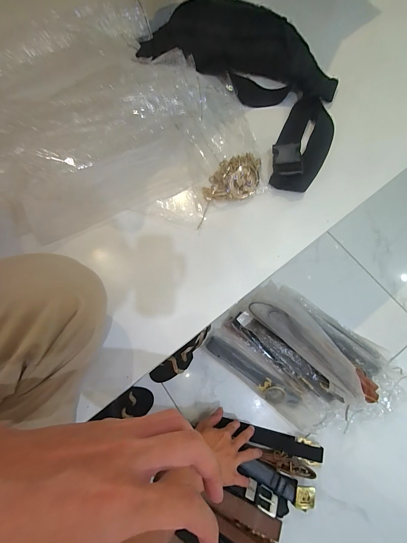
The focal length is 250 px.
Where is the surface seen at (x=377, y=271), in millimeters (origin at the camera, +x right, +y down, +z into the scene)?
(469, 1, 667)

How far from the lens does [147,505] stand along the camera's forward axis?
0.134 metres

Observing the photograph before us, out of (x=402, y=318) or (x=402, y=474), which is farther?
(x=402, y=318)

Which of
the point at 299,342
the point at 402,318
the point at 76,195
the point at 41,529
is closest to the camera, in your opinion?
the point at 41,529

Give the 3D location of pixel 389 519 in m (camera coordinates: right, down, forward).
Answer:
(0.387, 0.516, 0.516)

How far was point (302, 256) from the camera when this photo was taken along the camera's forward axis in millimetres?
686

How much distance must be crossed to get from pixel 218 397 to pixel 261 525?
234 mm

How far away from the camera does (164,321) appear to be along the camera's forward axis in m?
0.347

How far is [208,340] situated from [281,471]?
0.306 meters

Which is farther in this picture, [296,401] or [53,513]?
[296,401]

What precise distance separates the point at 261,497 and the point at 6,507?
1.797 feet

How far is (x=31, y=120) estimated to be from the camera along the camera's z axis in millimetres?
371

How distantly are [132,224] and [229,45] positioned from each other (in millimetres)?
365

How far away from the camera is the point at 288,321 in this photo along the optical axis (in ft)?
1.688

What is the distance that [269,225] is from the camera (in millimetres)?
384

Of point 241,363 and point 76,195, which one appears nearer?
point 76,195

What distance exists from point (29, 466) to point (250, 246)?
327 millimetres

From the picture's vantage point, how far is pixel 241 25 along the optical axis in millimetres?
440

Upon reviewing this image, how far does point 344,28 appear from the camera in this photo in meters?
0.491

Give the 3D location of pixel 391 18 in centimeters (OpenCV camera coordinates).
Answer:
(36.2, -48.6, 47.6)

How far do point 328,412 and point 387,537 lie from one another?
24.7cm

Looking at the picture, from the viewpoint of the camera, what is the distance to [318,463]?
1.769 feet

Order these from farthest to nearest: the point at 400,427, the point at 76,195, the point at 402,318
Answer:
1. the point at 402,318
2. the point at 400,427
3. the point at 76,195
